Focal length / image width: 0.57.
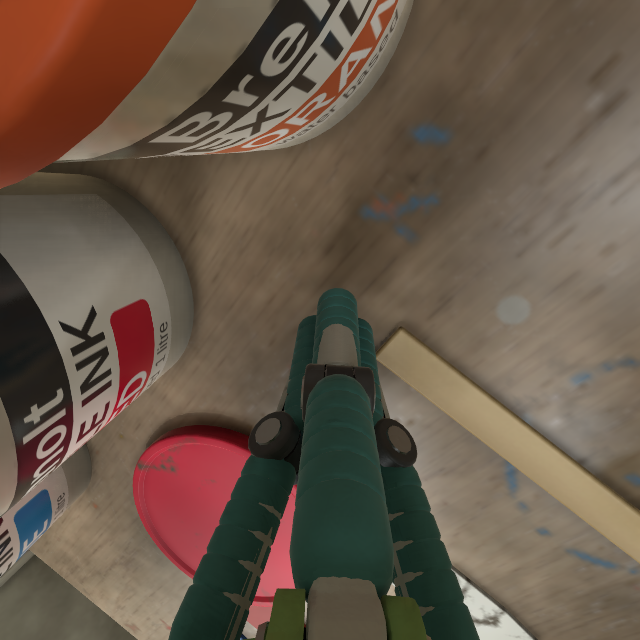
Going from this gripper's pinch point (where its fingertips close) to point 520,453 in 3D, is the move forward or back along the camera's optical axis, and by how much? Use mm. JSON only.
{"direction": "forward", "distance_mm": 22}

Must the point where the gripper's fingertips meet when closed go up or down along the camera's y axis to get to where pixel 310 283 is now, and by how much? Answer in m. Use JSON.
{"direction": "up", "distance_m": 0.021}

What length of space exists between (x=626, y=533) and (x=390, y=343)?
123mm

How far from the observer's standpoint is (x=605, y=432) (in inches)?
5.69

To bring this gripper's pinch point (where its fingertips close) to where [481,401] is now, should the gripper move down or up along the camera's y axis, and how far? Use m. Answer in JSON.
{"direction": "down", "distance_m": 0.026}

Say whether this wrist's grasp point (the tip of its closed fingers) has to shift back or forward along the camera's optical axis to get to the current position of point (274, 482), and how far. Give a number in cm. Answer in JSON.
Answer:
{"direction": "back", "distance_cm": 3.9}

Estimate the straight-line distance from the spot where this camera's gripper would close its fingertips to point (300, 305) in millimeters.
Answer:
35

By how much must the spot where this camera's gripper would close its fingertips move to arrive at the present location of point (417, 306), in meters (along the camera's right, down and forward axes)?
(0.033, -0.011, 0.016)

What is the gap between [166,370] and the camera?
18.1 cm

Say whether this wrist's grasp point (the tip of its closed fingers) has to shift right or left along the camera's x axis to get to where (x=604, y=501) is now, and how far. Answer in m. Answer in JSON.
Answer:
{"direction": "right", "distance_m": 0.108}

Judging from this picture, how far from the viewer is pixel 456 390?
0.151 m

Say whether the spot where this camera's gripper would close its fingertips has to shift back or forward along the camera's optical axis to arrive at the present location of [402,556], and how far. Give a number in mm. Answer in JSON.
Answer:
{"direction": "back", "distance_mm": 48}

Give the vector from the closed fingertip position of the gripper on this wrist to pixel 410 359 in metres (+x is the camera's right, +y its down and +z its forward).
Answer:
(0.031, 0.010, 0.021)

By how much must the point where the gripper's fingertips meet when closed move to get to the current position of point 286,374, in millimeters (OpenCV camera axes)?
(-21, 19, 45)

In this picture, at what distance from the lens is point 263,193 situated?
14.8 centimetres

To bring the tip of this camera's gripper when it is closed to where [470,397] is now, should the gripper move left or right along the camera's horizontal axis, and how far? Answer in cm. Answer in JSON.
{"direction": "right", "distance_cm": 5.5}

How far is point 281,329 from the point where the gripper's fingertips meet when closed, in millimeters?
43

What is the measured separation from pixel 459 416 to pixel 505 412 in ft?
0.057

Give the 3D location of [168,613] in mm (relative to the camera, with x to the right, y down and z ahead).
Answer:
(-115, 222, 286)

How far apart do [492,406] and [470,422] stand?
1.1 cm
